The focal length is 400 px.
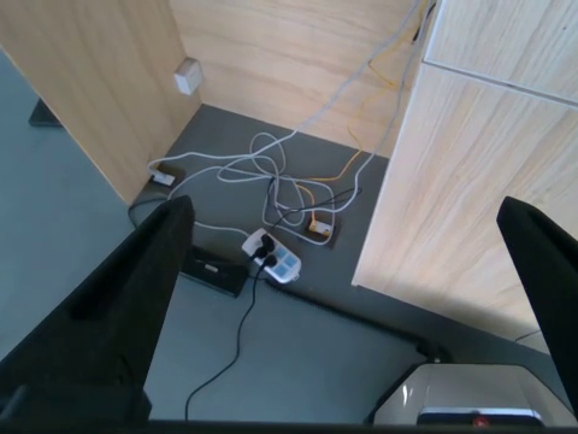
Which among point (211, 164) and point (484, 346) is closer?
point (484, 346)

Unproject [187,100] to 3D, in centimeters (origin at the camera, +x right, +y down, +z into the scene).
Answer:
(-30.8, -35.6, 125.7)

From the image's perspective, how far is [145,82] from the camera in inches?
42.39

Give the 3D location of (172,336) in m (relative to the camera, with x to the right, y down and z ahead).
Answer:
(-0.285, 0.296, 1.015)

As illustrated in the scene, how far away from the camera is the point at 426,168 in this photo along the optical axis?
561 millimetres

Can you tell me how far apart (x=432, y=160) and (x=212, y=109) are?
0.928 meters

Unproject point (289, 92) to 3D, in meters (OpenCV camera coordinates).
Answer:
(0.004, -0.356, 1.151)

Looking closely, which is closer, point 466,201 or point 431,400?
point 466,201

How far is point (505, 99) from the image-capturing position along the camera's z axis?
42.5 cm

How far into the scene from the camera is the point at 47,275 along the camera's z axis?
1.084 m

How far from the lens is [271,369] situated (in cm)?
97.6

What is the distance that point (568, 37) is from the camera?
1.146 feet

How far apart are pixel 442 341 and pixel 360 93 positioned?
0.677 metres

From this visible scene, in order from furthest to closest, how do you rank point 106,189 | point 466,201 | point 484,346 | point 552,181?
point 106,189 → point 484,346 → point 466,201 → point 552,181

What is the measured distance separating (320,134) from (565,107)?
0.870 metres

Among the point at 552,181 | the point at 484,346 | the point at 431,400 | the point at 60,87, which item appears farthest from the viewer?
the point at 484,346

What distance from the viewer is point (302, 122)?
48.31 inches

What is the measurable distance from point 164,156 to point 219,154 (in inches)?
6.50

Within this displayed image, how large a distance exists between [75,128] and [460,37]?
0.846m

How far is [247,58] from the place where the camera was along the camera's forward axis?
43.74 inches

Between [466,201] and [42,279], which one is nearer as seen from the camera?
[466,201]

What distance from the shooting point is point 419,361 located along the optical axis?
0.979 meters

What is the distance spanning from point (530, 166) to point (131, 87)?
3.038 ft
